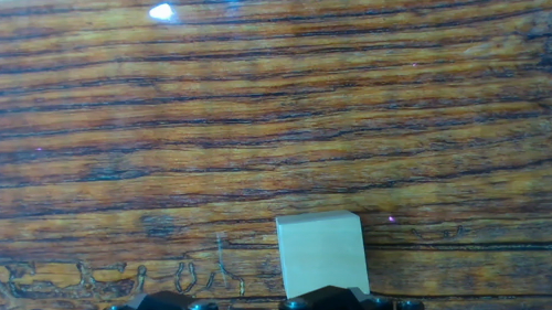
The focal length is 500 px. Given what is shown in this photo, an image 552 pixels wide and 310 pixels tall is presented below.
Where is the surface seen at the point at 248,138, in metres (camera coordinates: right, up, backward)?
(-0.023, 0.014, -0.427)

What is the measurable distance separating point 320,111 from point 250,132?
6.3 centimetres

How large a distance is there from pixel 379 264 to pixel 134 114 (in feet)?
0.81

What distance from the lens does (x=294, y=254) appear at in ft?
1.22

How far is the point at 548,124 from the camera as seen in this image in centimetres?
44.0

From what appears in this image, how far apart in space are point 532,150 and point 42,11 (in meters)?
0.43

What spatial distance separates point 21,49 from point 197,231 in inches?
8.43

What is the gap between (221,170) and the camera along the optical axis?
0.42 metres

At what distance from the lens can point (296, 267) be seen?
37.1cm

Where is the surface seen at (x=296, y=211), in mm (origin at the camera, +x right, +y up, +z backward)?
(17, -48, -429)

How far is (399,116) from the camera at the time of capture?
43.3 cm

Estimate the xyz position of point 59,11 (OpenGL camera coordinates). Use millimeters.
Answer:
(-184, 122, -418)

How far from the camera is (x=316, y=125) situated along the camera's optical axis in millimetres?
430

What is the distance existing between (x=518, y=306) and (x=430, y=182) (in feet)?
0.43

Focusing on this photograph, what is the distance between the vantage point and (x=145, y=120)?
0.42 meters

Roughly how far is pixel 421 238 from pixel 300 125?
14.2 centimetres

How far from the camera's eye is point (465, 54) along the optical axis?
436mm

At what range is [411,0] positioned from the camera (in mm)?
434
